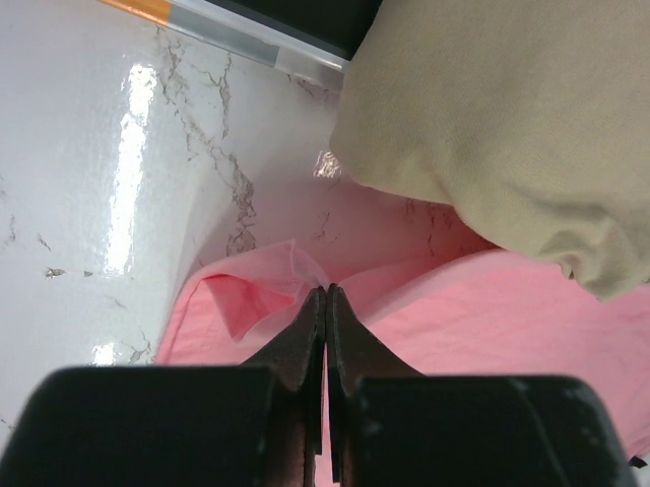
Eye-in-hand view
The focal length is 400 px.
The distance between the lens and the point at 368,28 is 14.7 cm.
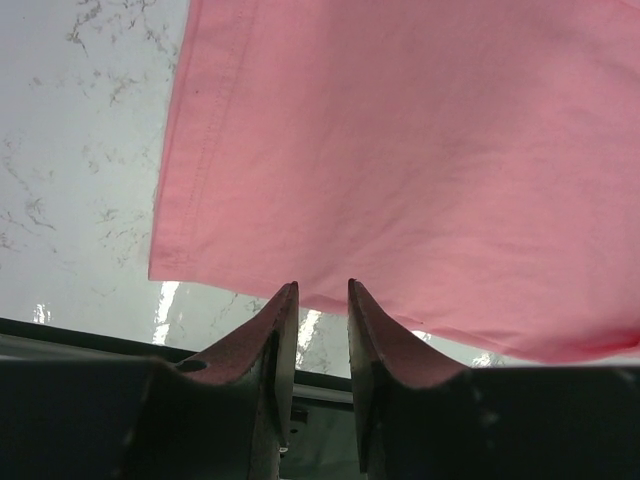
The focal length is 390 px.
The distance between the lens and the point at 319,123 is 21.3 cm.
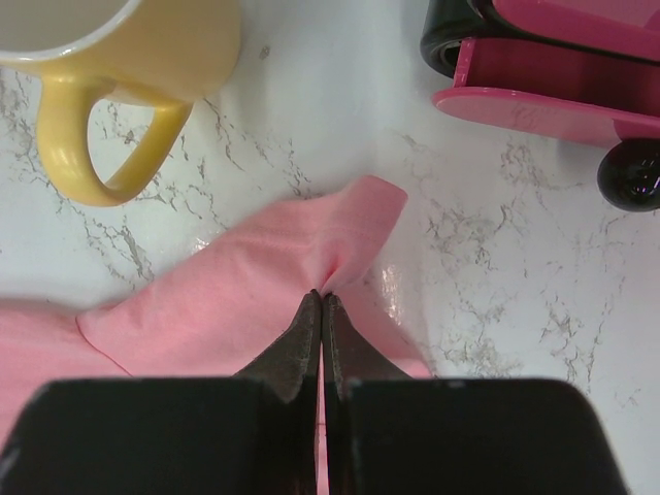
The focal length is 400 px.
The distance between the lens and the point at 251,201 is 20.5 cm.
